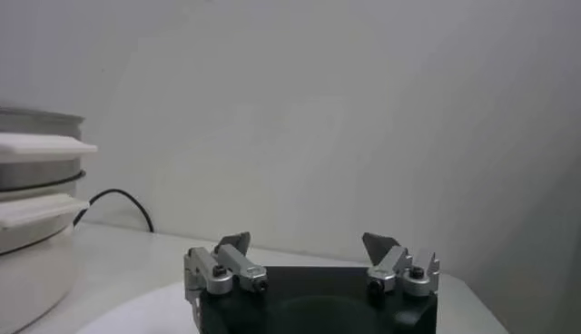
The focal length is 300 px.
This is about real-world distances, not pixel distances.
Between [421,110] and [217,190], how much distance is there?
1.313 ft

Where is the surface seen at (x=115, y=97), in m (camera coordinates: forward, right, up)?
(0.607, -0.366, 0.145)

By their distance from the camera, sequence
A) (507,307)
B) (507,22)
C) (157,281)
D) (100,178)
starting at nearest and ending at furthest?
(157,281) → (507,22) → (507,307) → (100,178)

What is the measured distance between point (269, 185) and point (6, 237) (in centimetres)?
36.7

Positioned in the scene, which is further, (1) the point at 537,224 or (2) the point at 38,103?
(2) the point at 38,103

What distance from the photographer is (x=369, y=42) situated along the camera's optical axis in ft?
1.651

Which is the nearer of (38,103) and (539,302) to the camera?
(539,302)

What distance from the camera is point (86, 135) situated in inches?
24.69

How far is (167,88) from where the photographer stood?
0.584 m

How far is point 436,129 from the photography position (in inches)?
19.61

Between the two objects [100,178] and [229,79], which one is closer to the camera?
[229,79]

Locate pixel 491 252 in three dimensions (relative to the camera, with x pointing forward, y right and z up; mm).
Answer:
(505, 339, -145)

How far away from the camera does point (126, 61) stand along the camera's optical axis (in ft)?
1.950

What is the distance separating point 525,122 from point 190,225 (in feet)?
2.046

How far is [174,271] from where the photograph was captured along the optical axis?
0.449 meters

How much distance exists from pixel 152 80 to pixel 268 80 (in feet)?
0.780

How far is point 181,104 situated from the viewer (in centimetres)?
58.2

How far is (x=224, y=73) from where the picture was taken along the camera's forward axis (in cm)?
56.0

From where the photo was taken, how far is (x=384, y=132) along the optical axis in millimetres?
514

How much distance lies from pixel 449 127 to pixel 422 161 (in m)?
0.070

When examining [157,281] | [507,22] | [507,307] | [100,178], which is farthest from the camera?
[100,178]

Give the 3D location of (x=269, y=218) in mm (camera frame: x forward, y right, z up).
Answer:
(569, -47, -95)

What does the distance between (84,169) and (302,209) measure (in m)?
0.478
